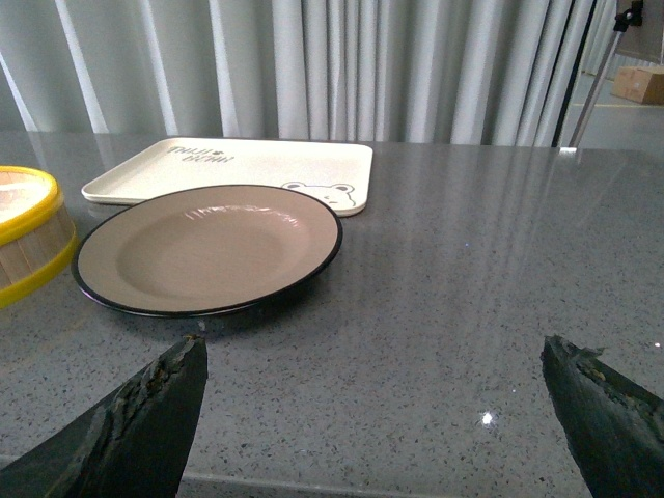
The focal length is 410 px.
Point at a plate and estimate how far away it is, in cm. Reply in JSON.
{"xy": [209, 249], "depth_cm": 39.4}
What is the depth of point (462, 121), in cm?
77.1
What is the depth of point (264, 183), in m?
0.60
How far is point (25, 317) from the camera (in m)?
0.34
